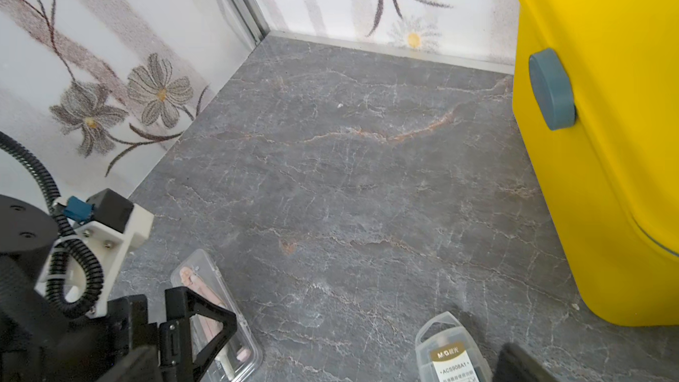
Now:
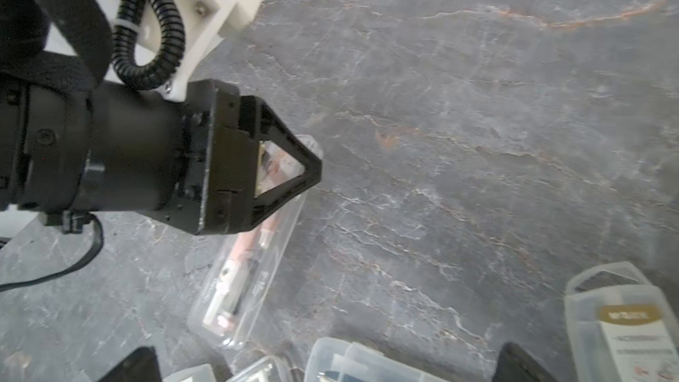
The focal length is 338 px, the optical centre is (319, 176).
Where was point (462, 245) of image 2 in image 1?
[349, 323]
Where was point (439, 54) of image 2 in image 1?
[318, 169]
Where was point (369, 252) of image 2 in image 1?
[284, 346]
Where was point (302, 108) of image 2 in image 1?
[219, 231]
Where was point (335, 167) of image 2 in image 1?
[250, 278]
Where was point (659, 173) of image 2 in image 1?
[462, 240]
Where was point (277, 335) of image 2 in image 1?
out of view
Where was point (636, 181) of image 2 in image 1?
[450, 248]
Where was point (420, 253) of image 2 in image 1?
[321, 337]
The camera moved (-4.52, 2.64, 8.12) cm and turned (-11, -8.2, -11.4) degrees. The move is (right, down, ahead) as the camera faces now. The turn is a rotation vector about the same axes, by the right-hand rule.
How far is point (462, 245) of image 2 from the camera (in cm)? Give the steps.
In image 1: (349, 323)
Lens distortion: small, but non-square pixels can throw off triangulation
Depth by eye: about 22.7 cm
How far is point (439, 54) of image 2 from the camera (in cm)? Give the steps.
In image 1: (318, 169)
Lens distortion: small, but non-square pixels can throw off triangulation
Depth by eye: about 31.0 cm
